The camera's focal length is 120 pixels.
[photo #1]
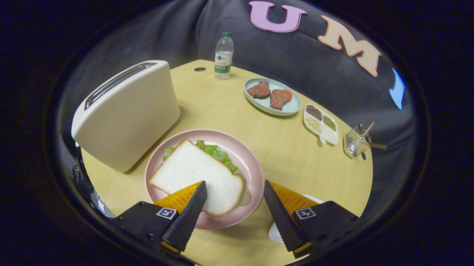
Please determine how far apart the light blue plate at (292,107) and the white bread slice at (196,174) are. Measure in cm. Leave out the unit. 36.9
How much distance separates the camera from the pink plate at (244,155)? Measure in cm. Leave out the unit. 22.1
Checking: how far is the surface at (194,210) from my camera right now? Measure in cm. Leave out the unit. 8.9
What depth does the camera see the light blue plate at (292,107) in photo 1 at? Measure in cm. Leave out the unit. 37.6
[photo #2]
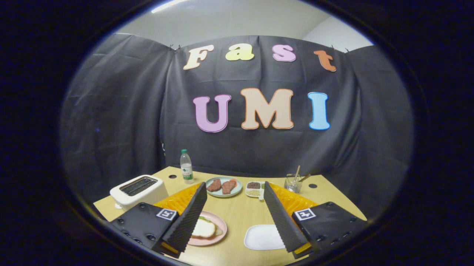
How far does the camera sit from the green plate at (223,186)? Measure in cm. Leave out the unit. 59.5
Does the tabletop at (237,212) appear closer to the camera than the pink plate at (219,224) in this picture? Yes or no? No
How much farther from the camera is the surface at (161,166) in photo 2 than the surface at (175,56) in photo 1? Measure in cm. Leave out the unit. 40.2
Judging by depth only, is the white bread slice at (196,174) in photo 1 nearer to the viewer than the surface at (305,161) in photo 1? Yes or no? Yes
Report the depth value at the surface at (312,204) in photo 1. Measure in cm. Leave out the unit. 7.6
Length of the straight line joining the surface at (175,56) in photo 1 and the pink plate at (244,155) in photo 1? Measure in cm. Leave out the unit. 77.0
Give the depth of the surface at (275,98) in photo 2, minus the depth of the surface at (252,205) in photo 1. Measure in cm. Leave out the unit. 65.6
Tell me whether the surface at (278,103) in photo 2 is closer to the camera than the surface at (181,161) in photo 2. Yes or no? No
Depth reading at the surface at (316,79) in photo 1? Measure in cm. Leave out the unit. 46.2
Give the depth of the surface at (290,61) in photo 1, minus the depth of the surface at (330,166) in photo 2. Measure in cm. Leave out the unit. -26.9
